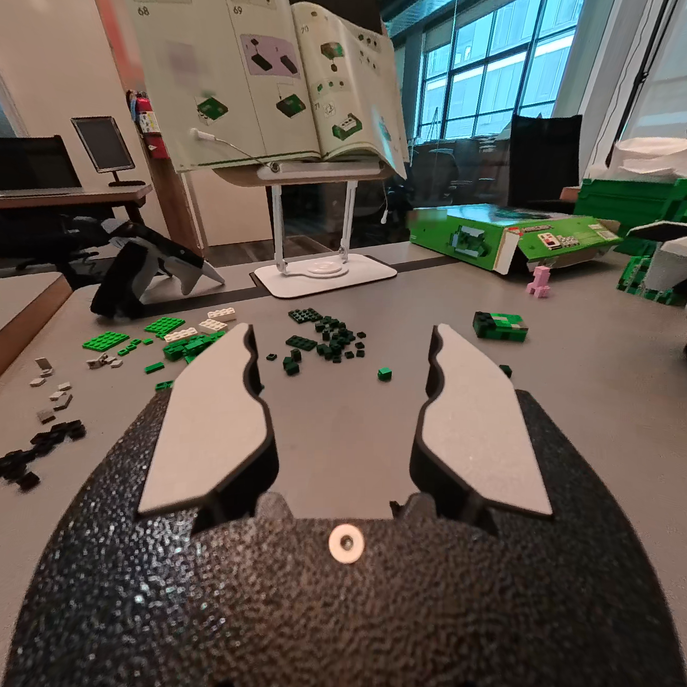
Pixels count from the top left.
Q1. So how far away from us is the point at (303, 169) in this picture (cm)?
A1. 38.4

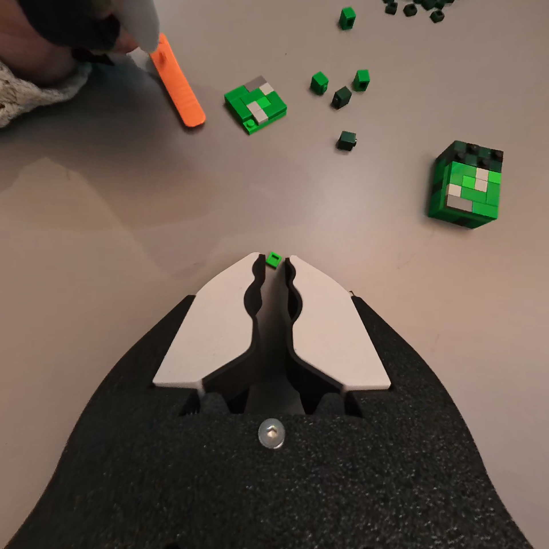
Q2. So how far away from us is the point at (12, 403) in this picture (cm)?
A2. 12.5

